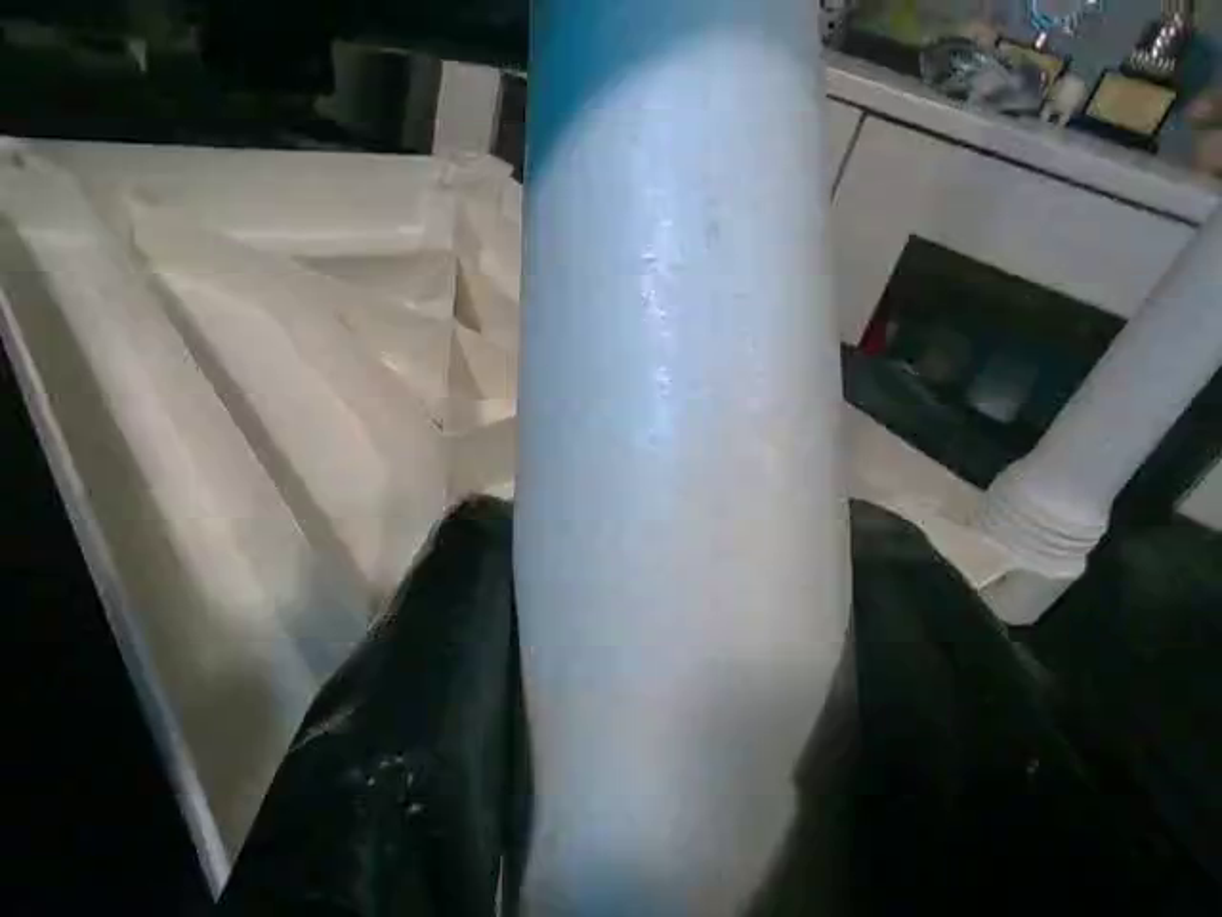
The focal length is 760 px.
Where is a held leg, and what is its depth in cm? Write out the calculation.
Pixel: (678, 478)
Edge pixels: (520, 458), (839, 458)
Apparent size = 839 - 520 = 319 px
Physical size ≈ 3.7 cm
Depth = focal length · physical size / apparent size = 760 · 3.7 / 319 = 8.8 cm
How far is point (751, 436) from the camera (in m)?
0.083
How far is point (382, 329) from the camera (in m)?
0.407
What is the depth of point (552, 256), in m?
0.091
